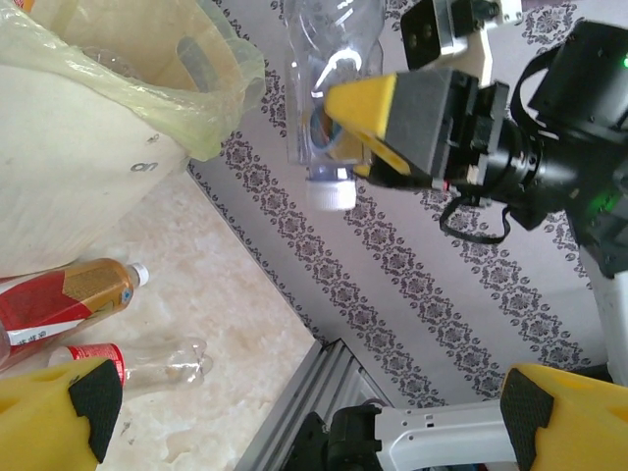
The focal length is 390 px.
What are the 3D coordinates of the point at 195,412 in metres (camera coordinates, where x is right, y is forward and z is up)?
(-0.138, 0.474, -0.215)

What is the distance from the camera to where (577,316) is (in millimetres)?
653

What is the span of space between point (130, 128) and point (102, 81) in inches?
1.53

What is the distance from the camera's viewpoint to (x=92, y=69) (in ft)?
0.691

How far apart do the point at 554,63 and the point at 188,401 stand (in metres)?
0.498

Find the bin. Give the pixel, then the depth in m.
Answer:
(79, 167), 0.267 m

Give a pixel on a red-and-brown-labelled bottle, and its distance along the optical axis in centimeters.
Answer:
(69, 295), 37.1 centimeters

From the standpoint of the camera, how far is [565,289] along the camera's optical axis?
648 mm

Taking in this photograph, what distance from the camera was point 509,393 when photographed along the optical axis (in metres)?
0.092

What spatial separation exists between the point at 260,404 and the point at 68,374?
0.524 m

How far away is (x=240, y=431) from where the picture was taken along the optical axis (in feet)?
1.667

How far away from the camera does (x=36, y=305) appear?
34.2 centimetres

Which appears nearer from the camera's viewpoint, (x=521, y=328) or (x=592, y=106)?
(x=592, y=106)

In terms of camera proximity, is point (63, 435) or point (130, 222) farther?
point (130, 222)

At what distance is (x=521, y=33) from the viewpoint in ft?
1.862

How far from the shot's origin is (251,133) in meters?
0.770

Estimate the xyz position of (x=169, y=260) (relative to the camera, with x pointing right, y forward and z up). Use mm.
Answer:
(-210, 586, -33)

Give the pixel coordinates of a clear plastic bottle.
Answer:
[329, 88]

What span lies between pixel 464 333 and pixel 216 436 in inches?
19.12

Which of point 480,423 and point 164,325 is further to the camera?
point 164,325

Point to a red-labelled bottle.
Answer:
[129, 364]
